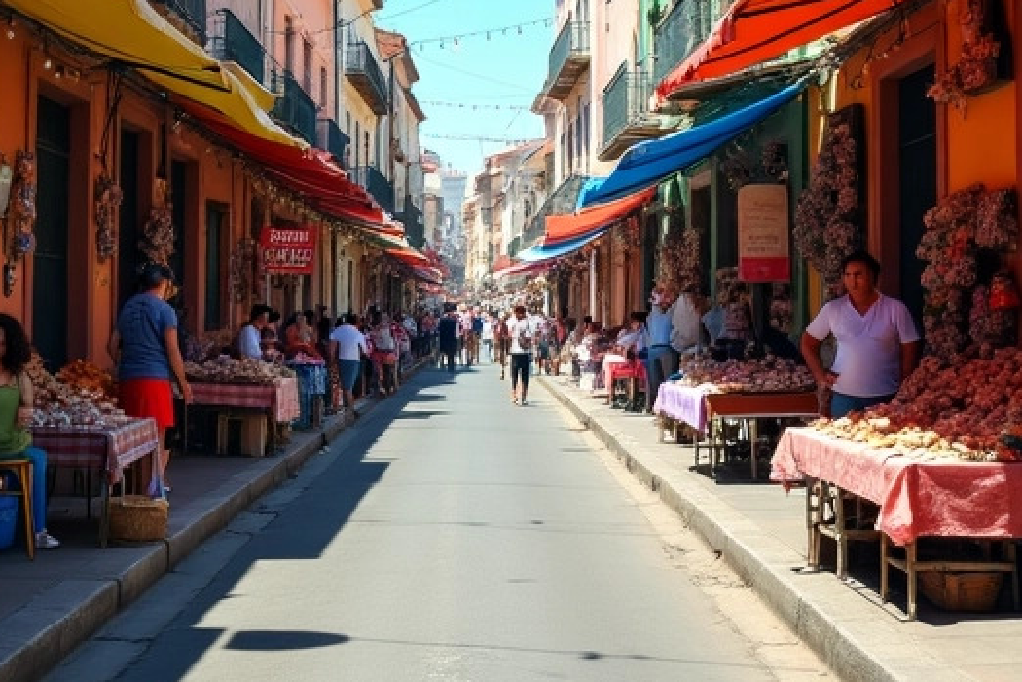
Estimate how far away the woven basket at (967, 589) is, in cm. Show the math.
Opposite edges: (918, 586), (1000, 594)
Real span ≈ 38.8 cm
Apparent span = √((1000 − 918)² + (594 − 586)²) = 82 px
Focal length ≈ 1850 px
Distance from the camera = focal length × real span / apparent span = 1850 × 38.8 / 82 = 875.4 cm
